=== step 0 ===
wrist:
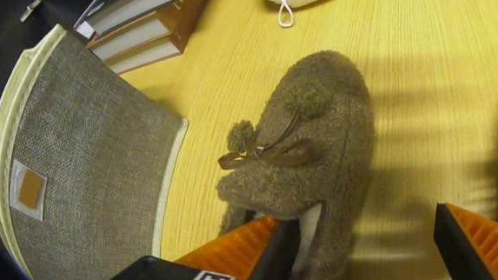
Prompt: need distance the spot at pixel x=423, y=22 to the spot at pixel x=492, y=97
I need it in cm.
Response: About 11.8 cm

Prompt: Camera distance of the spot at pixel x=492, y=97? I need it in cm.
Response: About 15.9 cm

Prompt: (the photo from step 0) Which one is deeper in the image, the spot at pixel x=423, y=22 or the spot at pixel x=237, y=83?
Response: The spot at pixel x=237, y=83

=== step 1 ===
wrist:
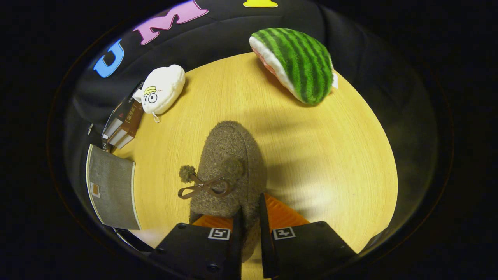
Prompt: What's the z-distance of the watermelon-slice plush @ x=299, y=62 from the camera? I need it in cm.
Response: About 13.6 cm

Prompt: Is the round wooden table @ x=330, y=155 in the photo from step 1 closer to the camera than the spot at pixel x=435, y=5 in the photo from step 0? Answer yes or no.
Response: Yes

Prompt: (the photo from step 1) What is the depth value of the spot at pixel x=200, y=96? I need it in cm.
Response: About 29.6 cm

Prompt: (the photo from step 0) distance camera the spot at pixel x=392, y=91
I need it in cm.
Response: About 20.9 cm

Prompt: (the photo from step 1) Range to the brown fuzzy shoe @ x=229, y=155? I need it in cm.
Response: About 13.6 cm

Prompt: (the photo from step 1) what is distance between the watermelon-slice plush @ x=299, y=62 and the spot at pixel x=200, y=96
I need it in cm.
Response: About 26.0 cm

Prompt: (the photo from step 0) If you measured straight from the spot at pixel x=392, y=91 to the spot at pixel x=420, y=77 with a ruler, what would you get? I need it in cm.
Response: About 2.9 cm

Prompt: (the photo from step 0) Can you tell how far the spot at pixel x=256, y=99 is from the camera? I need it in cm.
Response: About 28.0 cm

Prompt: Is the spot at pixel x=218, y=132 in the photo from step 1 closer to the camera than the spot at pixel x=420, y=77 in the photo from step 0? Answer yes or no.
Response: Yes

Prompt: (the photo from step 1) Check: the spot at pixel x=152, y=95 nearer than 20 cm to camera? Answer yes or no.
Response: No

